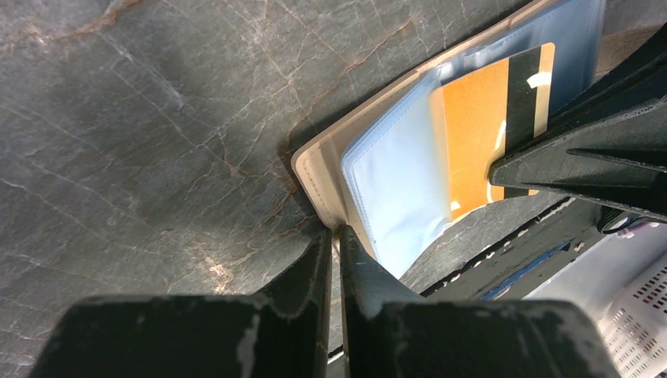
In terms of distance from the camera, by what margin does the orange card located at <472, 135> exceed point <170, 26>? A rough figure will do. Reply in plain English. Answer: by 7 cm
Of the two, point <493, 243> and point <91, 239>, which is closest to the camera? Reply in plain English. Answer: Point <91, 239> is the nearer one.
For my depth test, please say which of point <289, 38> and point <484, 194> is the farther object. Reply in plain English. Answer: I'd go with point <484, 194>.
